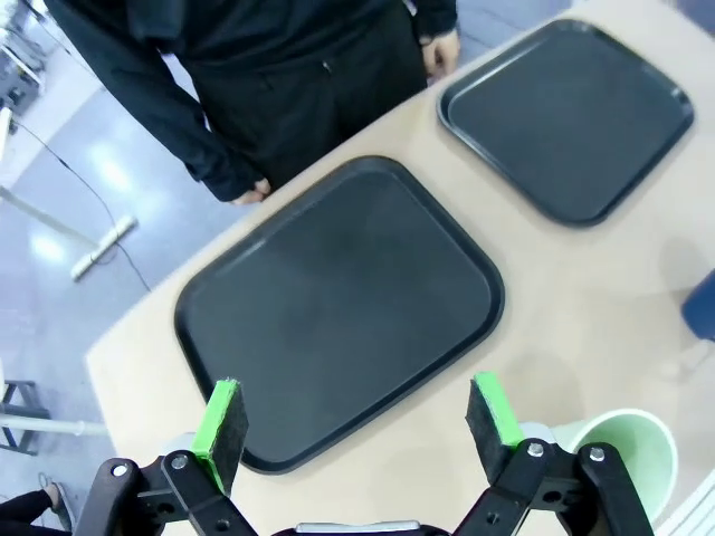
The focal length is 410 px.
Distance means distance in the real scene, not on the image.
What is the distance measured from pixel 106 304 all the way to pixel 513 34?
7.883ft

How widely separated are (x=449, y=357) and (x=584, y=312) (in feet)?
0.50

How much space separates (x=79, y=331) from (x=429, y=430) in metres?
1.99

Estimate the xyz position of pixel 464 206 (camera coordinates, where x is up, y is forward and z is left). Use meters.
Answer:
(0.080, 0.448, -0.123)

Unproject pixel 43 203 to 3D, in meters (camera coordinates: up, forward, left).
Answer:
(0.492, 2.142, 2.141)

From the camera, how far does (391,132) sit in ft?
1.66

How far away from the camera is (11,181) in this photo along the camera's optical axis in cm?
242.1

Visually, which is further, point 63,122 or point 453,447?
point 63,122

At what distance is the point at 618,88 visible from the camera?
0.45 meters

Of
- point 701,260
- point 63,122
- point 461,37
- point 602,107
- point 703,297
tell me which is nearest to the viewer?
point 703,297

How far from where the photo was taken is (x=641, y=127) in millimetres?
419

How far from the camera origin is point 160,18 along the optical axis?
1.225 feet

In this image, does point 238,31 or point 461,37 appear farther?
point 461,37

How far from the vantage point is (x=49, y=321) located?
1.80m

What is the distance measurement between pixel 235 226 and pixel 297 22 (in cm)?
27.2

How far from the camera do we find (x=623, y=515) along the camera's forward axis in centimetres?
6.3

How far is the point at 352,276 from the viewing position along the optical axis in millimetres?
450

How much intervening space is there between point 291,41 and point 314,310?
0.33 metres

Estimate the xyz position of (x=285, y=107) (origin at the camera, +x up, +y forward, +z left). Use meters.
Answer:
(0.234, 0.524, 0.099)

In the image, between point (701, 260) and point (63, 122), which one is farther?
point (63, 122)

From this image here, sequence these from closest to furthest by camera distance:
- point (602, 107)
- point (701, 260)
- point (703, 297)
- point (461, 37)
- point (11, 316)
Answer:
point (703, 297) < point (701, 260) < point (602, 107) < point (461, 37) < point (11, 316)

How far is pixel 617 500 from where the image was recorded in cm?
6.7

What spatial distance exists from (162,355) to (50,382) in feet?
6.12
